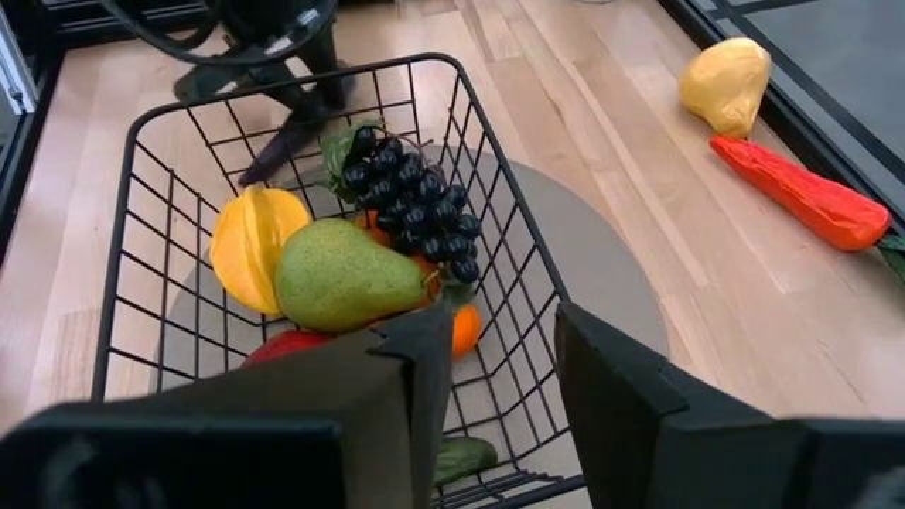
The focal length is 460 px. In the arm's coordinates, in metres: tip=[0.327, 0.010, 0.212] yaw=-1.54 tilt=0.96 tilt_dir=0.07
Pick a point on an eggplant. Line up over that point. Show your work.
Eggplant: at (287, 137)
Spot straight below the gripper: (484, 478)
Error right in the picture ~ -0.167 m
Error up in the picture ~ 0.272 m
Picture right, in the arm's axes = (cos(yaw), sin(yaw)) = (cos(-1.54), sin(-1.54)) = (0.031, -1.000)
Picture up, in the arm's axes = (-sin(yaw), cos(yaw)) = (1.000, 0.031)
Move = error right * picture right + error up * picture up = -0.167 * (0.031, -1.000) + 0.272 * (1.000, 0.031) = (0.267, 0.175) m
Goal = tip + move = (0.327, 0.010) + (0.267, 0.175) = (0.594, 0.185) m
Length of the move = sqrt(0.267**2 + 0.175**2) = 0.319 m
Lined up before moving (within 0.02 m)? 0.319 >= 0.02, so no
